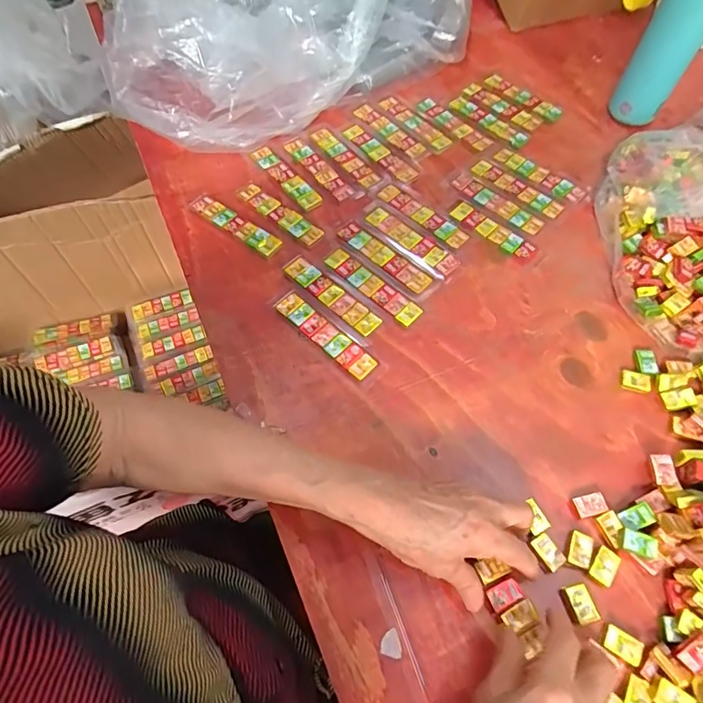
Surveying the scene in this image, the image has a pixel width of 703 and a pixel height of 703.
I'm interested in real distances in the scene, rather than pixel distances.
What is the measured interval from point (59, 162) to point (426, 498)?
103.6cm

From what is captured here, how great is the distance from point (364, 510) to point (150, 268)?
0.632 m

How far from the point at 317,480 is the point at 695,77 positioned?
81.1 cm

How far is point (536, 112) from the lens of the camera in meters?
0.631

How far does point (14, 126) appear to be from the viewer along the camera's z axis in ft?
3.910

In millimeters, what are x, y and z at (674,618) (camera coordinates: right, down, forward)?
(238, 197, 343)

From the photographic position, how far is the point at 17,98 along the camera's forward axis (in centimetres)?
114.6

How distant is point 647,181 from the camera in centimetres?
51.7

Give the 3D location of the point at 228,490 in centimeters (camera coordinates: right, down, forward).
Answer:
(-8.8, 9.9, 33.2)

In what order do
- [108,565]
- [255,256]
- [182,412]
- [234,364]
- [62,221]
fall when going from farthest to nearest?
[62,221]
[255,256]
[234,364]
[182,412]
[108,565]

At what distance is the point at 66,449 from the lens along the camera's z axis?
26.2 centimetres

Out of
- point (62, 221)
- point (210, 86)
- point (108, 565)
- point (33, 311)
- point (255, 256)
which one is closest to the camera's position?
point (108, 565)

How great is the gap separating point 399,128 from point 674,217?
339mm

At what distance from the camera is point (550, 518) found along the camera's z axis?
38.2 centimetres

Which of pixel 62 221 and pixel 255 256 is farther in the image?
pixel 62 221

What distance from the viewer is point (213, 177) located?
57.2cm

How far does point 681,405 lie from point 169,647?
45.4 cm

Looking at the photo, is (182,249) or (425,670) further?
(182,249)

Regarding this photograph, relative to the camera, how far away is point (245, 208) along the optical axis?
0.542 meters

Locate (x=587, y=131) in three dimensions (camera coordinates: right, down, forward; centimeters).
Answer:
(32.0, -29.9, 63.1)

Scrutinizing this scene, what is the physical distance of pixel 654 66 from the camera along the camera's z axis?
0.562 metres

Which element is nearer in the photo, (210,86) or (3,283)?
(210,86)

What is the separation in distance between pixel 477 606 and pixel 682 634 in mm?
147
